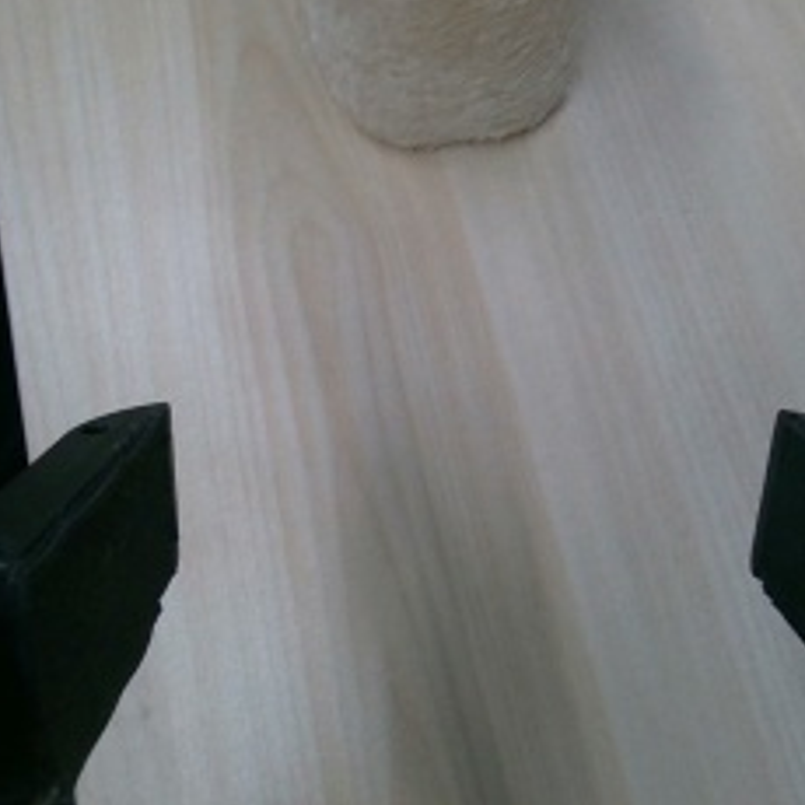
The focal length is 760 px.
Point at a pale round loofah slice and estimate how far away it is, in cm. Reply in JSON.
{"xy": [439, 43], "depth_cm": 14.5}
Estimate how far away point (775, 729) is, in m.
0.147
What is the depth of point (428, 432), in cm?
16.3
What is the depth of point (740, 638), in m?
0.151
